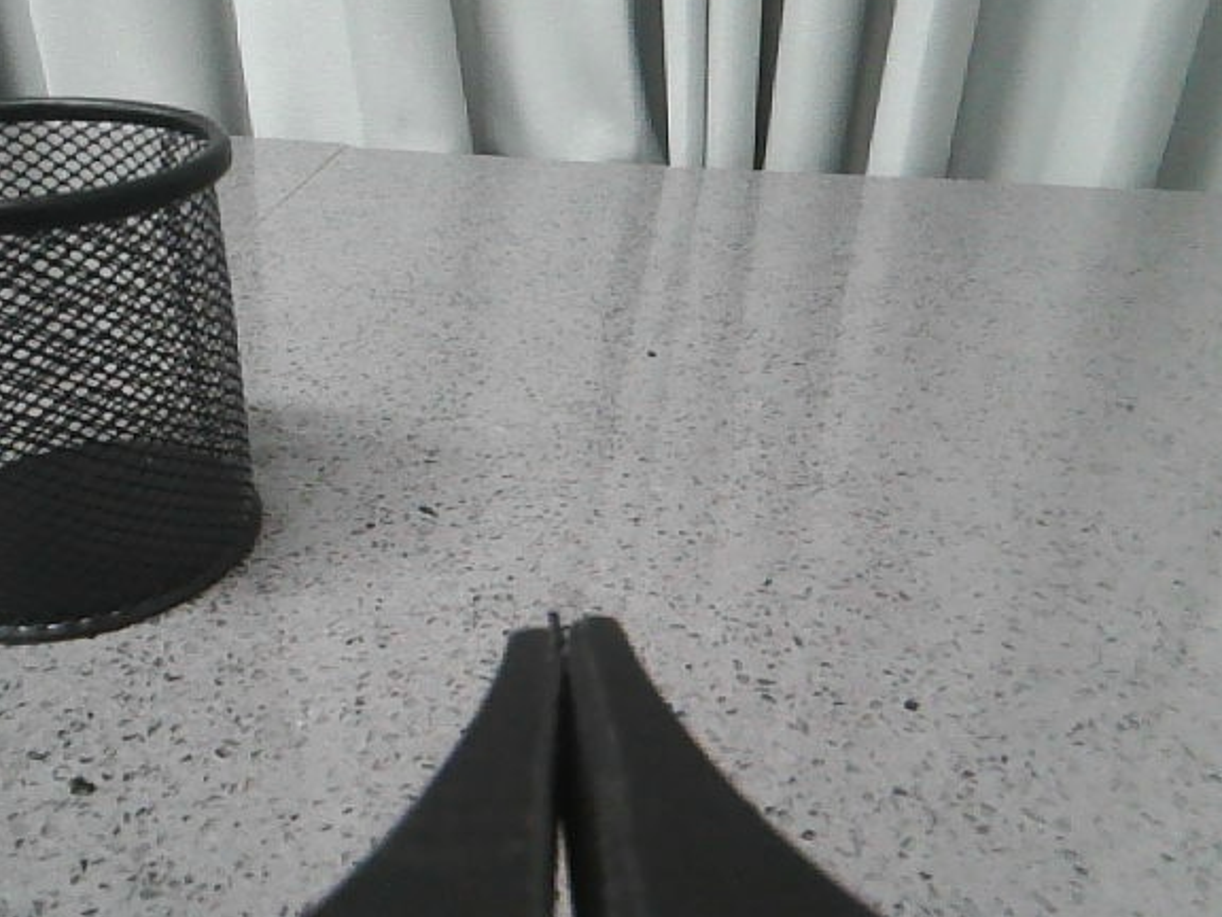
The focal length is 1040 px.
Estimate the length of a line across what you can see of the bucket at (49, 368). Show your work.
Physical size ~ 12.6 cm
Edge pixels: (71, 100), (71, 637)
Size in pixels = 637 - 100 = 537 px
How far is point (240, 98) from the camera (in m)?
0.624
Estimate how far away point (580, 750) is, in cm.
8.7
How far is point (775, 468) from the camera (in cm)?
29.7
